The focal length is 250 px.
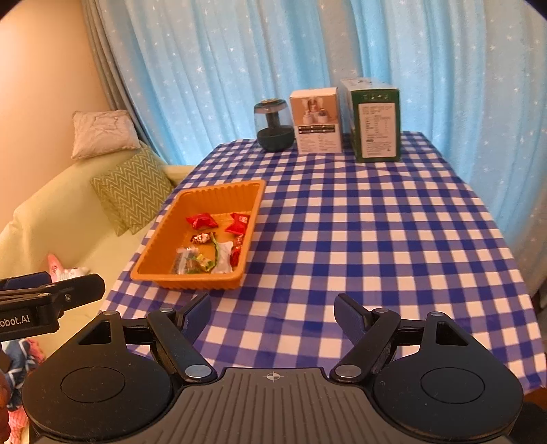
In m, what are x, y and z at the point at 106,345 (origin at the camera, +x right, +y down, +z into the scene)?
(-0.050, 0.033, 0.060)

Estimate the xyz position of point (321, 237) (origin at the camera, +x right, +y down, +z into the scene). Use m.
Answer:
(0.091, 0.001, 0.475)

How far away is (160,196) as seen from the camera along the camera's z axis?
1336 millimetres

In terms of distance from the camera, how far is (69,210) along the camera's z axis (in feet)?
3.474

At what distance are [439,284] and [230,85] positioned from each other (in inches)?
44.21

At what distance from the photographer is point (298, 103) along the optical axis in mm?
659

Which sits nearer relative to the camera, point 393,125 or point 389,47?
point 393,125

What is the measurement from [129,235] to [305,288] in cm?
118.5

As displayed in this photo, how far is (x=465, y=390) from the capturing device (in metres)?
0.040

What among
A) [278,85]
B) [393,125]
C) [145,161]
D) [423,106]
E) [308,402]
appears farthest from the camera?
[145,161]

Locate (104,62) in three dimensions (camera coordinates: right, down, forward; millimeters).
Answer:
(-1105, -1139, 1103)

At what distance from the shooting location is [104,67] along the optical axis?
3.708ft

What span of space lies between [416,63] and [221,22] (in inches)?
31.14

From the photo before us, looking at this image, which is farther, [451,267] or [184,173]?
[184,173]

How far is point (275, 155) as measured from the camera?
79.1 cm

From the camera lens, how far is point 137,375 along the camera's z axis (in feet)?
0.167

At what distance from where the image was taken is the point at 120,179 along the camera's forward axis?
46.88 inches

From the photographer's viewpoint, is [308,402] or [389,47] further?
[389,47]

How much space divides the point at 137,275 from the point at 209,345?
0.576ft

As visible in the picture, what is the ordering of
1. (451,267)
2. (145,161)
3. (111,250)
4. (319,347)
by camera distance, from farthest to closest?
(145,161) > (111,250) > (451,267) > (319,347)

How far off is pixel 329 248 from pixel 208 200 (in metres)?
0.302

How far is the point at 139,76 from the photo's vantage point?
1.151 meters

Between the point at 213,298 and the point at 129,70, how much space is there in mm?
1494
